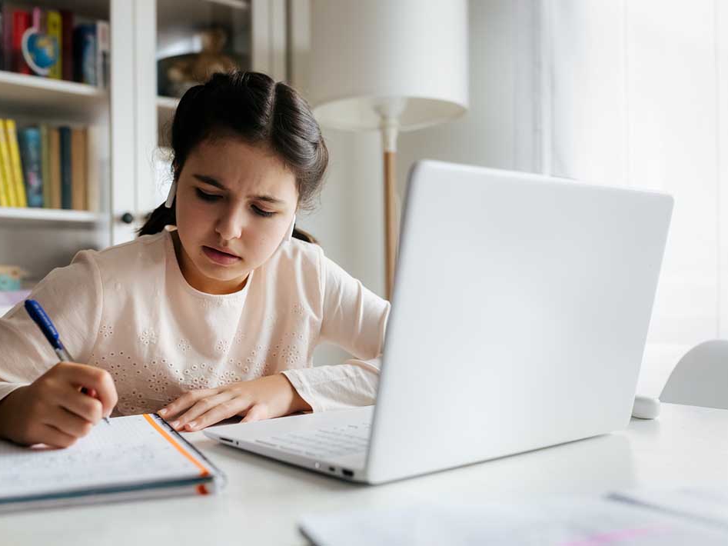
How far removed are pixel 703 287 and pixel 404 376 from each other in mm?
1576

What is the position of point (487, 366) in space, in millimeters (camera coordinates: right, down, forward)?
(95, 72, 588)

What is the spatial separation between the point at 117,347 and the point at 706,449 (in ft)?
2.55

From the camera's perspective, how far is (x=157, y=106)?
7.83ft

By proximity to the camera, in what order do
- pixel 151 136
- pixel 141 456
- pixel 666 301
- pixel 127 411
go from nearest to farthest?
pixel 141 456 < pixel 127 411 < pixel 666 301 < pixel 151 136

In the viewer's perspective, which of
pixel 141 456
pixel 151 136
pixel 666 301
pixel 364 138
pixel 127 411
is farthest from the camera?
pixel 364 138

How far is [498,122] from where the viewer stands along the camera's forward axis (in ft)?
8.16

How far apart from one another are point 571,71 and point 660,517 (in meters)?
1.88

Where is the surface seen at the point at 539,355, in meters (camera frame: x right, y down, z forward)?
(0.14, 0.07, 0.63)

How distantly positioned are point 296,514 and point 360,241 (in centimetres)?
237

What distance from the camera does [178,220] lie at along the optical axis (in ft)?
3.52

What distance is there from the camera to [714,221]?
1.85 meters

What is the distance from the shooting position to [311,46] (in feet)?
7.47

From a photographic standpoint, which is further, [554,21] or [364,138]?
[364,138]

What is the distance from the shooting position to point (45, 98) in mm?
2249

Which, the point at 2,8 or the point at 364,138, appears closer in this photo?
the point at 2,8

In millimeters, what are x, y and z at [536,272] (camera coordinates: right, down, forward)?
(135, 0, 599)

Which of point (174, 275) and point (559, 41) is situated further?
point (559, 41)

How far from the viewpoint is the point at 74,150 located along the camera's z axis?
7.45 feet

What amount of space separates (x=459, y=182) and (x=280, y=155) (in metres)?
0.60

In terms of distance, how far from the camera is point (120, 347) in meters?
1.09

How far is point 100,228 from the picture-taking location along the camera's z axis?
2.30 meters

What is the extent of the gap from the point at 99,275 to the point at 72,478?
578 mm
